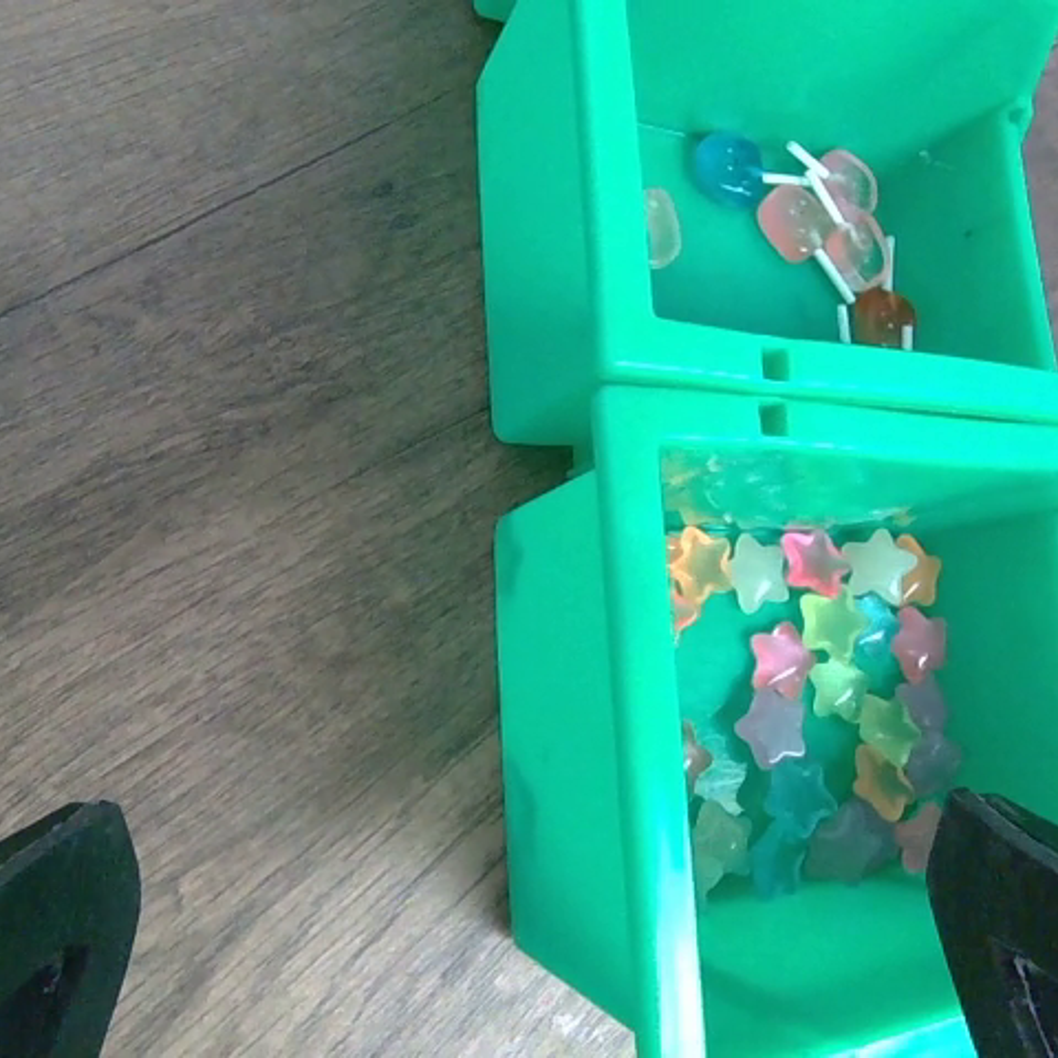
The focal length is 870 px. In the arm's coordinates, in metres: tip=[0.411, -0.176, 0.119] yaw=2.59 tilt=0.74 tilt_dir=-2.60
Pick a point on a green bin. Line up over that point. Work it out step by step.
Green bin: pixel (596, 89)
Where the gripper would land: (347, 782)
Error right in the picture ≈ 0.025 m
Error up in the picture ≈ 0.125 m
Picture right, in the arm's axes = (cos(yaw), sin(yaw)) = (cos(2.59), sin(2.59)) = (-0.852, 0.524)
Picture up, in the arm's axes = (-sin(yaw), cos(yaw)) = (-0.524, -0.852)
Move = error right × picture right + error up × picture up = 0.025 × (-0.852, 0.524) + 0.125 × (-0.524, -0.852) = (-0.087, -0.093) m
New position = tip + move = (0.411, -0.176) + (-0.087, -0.093) = (0.324, -0.269) m
Length of the move = √((-0.087)² + (-0.093)²) = 0.127 m
Already lined up (within 0.02 m)? 0.127 ≥ 0.02, so no
